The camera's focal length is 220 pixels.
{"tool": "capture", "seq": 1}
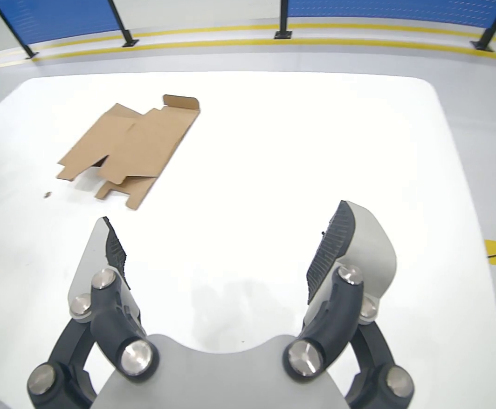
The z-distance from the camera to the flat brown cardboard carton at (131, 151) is 12.9 inches.
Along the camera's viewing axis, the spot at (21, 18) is 56.5 inches out.
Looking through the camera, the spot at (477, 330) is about 7.8 inches away.
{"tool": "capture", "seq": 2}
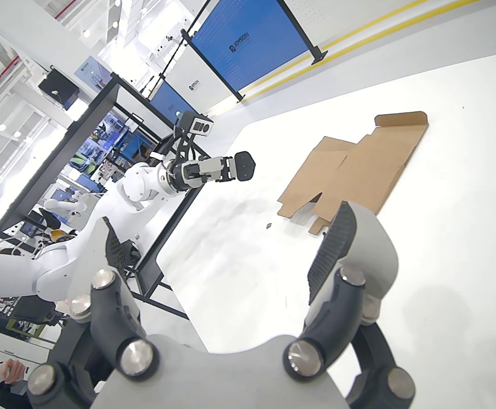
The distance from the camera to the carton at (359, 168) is 13.4 inches.
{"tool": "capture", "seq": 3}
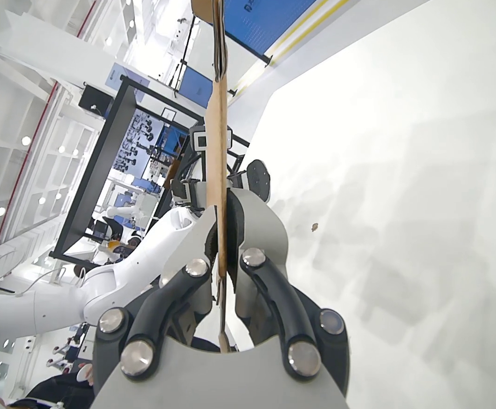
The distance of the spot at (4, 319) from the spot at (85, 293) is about 5.6 inches.
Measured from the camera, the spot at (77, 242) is 41.5 inches away.
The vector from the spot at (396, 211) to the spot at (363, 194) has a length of 2.0 inches.
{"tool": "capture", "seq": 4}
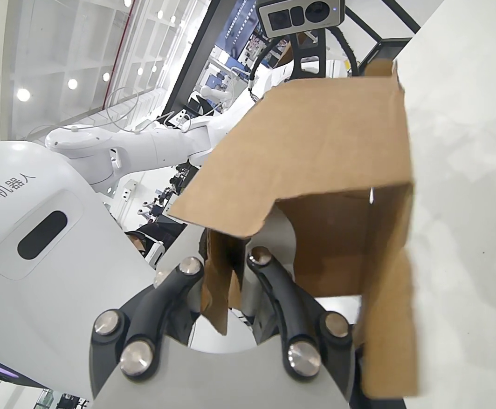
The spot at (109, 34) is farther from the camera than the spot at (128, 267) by 142.3 inches.
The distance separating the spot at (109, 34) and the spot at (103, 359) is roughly 227.6 inches.
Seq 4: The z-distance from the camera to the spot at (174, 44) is 176.8 inches.
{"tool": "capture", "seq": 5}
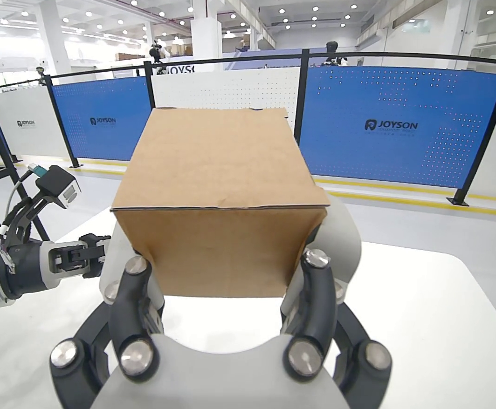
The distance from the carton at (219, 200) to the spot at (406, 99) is 81.1 inches.
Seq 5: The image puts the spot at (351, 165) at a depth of 75.0 inches.
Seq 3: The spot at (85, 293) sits 17.6 inches from the camera.
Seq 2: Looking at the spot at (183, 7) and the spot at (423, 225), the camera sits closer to the spot at (423, 225).
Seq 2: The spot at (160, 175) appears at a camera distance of 17.6 inches.
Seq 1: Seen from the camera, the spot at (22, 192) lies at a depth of 13.5 inches.
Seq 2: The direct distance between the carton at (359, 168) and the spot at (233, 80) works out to 96.5 inches.
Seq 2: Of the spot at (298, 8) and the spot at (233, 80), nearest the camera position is the spot at (298, 8).
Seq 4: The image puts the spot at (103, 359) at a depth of 2.3 inches.
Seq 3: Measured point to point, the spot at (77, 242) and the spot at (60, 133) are 192.3 inches apart.
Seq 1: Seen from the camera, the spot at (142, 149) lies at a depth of 13.1 inches.
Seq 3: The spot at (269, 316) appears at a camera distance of 2.8 inches.
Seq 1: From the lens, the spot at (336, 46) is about 62.5 inches away.
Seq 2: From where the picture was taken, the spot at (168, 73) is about 112.3 inches away.
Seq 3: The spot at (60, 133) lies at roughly 172.7 inches from the camera.
